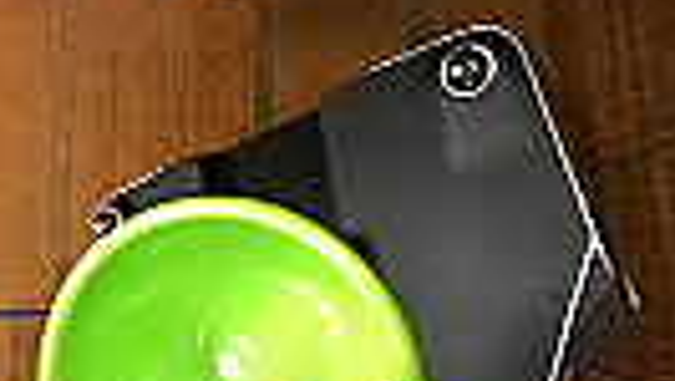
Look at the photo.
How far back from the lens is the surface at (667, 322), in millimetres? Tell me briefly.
Depth: 595 mm.

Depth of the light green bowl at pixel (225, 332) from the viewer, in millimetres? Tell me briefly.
The camera is 157 mm from the light green bowl at pixel (225, 332).

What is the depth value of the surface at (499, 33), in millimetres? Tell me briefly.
Close to 444 mm.

